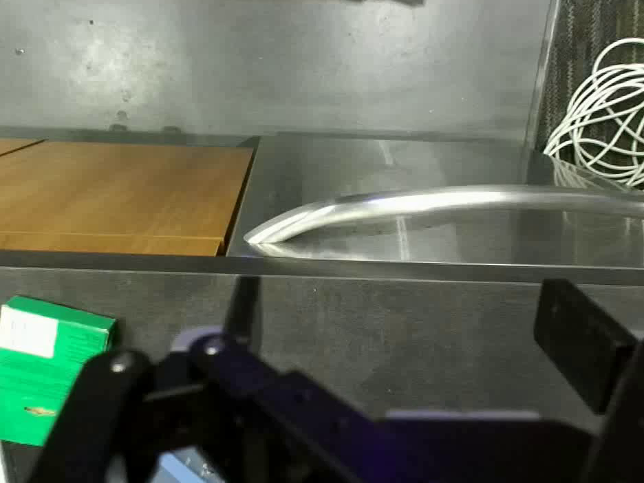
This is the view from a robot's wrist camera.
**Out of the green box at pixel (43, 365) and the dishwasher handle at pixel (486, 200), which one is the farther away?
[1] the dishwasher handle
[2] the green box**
1

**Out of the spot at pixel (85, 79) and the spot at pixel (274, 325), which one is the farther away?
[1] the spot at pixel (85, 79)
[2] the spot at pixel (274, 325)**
1

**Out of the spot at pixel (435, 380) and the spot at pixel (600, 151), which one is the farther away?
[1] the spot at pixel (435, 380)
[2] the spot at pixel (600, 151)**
2

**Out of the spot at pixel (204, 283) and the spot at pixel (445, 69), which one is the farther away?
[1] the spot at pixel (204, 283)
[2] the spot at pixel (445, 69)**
2

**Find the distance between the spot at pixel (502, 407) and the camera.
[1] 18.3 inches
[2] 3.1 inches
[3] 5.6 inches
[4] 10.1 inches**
1

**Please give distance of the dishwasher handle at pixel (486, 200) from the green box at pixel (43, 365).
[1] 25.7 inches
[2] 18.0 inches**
2

